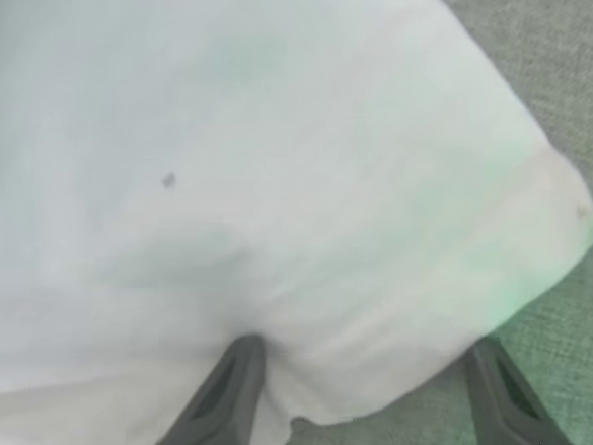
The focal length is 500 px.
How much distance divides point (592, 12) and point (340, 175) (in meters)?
0.070

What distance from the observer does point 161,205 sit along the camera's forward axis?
0.346ft

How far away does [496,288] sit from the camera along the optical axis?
10.2cm

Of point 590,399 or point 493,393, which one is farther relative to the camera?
point 590,399

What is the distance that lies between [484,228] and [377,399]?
44 millimetres

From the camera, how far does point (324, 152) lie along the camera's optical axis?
0.356ft

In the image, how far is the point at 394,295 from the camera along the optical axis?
104 mm

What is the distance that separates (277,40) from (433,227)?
5.2 centimetres

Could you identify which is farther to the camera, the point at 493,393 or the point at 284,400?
the point at 284,400

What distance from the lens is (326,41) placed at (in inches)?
4.36

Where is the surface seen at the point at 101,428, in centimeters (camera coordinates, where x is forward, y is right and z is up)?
(10.7, -4.1, -4.4)

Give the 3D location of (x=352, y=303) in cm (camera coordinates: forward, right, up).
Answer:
(10.5, 1.2, -1.7)

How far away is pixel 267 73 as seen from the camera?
0.111 m

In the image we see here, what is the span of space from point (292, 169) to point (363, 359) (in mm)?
43

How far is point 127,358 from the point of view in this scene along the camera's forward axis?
0.111 m

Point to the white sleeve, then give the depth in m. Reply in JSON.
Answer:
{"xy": [191, 153], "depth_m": 0.109}

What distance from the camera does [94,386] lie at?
0.111 meters
